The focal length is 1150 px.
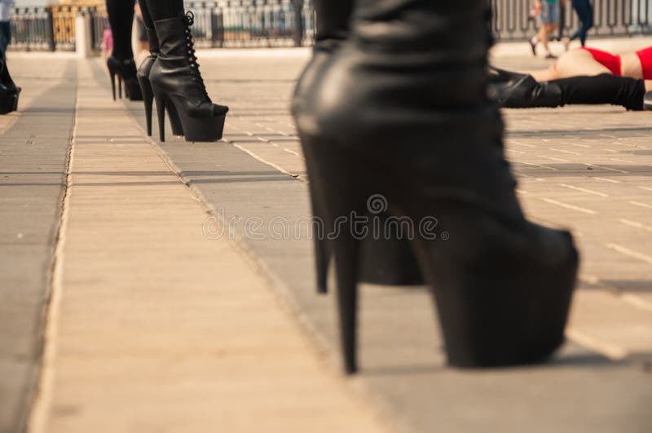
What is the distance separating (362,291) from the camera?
2.58 meters

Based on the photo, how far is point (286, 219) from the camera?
3596 mm

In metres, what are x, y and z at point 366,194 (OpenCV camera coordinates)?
(0.07, -0.04, 1.93)

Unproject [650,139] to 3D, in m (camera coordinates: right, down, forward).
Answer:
(1.85, -0.44, 6.56)

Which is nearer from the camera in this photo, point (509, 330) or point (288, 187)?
point (509, 330)

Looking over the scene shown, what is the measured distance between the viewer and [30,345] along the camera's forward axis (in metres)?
2.13

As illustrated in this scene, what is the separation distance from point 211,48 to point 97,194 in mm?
33779

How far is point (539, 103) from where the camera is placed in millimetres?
6562

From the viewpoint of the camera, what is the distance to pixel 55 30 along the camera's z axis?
48188mm

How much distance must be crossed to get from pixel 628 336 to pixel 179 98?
4398mm

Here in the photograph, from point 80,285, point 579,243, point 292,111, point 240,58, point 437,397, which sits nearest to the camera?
point 437,397

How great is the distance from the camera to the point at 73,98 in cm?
1171

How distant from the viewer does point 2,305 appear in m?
2.45

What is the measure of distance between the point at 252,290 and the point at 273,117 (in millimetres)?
6302

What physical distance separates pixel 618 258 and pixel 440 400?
54.4 inches

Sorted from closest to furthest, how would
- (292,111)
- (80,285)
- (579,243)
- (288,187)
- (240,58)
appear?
(292,111) → (80,285) → (579,243) → (288,187) → (240,58)

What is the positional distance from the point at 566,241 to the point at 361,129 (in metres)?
0.49

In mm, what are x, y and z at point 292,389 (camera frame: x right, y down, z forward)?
(-54, 281, 1871)

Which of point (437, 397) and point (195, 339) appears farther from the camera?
point (195, 339)

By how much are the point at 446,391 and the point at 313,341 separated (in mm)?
404

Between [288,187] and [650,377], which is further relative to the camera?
[288,187]

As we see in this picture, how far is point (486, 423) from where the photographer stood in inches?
65.5

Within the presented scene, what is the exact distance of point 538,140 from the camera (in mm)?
6660
